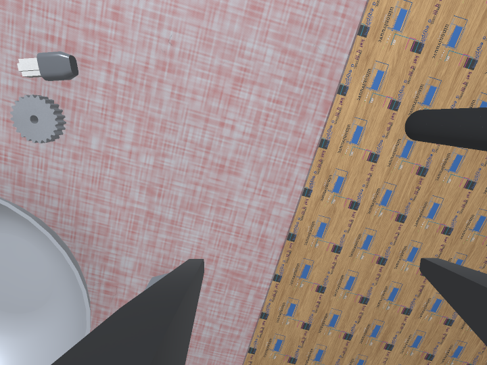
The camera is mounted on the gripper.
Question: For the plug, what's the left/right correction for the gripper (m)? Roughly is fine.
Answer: Left by 0.17 meters.

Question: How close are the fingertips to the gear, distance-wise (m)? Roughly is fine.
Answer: 0.22 meters.

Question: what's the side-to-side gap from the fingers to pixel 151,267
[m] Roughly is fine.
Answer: Left by 0.11 meters.

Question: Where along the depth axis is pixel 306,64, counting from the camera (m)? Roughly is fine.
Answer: 0.19 meters.

